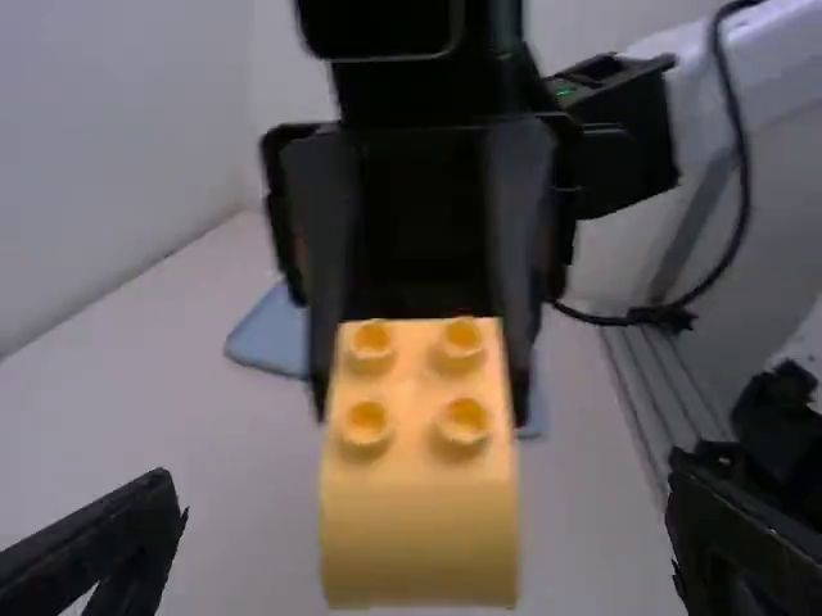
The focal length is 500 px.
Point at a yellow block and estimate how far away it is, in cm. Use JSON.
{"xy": [420, 525], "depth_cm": 7.6}
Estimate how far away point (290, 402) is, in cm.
52.9
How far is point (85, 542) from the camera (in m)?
0.07
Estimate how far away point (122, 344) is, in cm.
54.8
